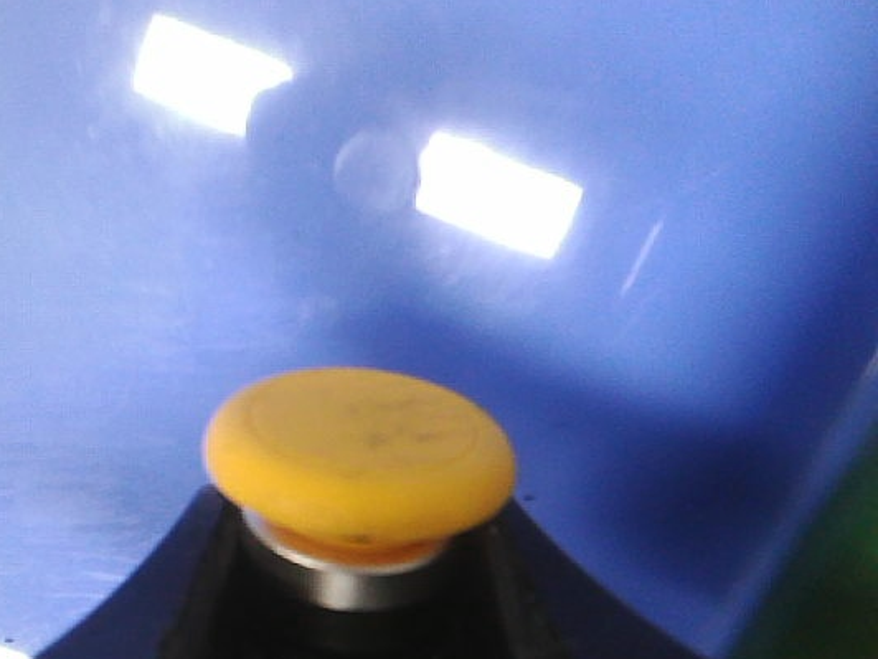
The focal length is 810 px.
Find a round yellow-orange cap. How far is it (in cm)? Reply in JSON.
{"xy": [352, 456], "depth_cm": 9.8}
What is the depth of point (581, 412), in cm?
15.2
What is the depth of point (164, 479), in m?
0.158
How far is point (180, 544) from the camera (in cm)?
9.7
